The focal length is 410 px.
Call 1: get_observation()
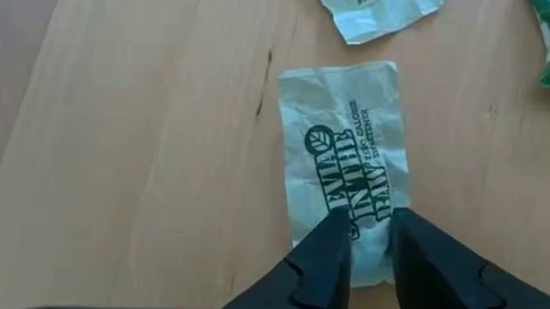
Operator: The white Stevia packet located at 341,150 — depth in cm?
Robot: 10.0 cm
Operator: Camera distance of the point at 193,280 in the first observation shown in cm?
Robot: 11.4 cm
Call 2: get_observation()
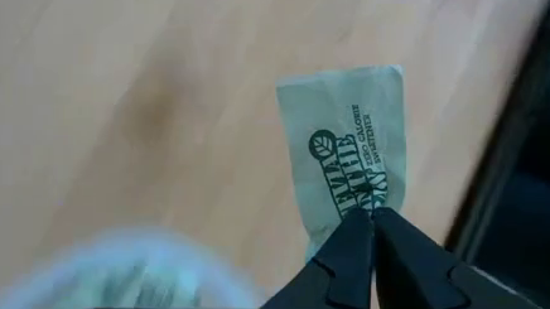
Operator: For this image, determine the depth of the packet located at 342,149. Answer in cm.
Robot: 11.0 cm
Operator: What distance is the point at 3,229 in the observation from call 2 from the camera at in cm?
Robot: 20.3 cm
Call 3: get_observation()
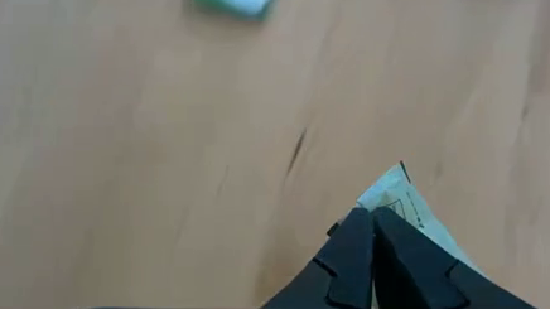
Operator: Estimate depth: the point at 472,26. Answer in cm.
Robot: 26.6 cm
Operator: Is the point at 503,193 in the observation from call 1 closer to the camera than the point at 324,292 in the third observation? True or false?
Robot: false
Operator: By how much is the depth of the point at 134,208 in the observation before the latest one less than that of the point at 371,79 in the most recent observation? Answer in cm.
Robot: 3.5 cm
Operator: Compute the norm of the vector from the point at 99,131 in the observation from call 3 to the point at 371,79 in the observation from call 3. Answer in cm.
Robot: 16.6 cm
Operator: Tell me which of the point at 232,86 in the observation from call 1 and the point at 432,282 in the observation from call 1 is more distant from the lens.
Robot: the point at 232,86 in the observation from call 1
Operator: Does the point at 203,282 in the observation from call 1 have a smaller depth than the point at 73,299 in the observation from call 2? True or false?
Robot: true
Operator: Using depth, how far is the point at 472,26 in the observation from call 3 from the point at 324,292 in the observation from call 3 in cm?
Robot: 26.5 cm
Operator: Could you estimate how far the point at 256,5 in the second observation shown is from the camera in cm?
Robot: 23.6 cm
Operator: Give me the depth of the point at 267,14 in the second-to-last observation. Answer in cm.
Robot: 23.8 cm
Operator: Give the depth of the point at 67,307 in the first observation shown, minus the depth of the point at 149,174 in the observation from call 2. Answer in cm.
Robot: -10.3 cm
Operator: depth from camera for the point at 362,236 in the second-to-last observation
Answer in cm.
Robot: 8.4 cm
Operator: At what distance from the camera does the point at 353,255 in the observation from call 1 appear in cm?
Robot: 9.9 cm
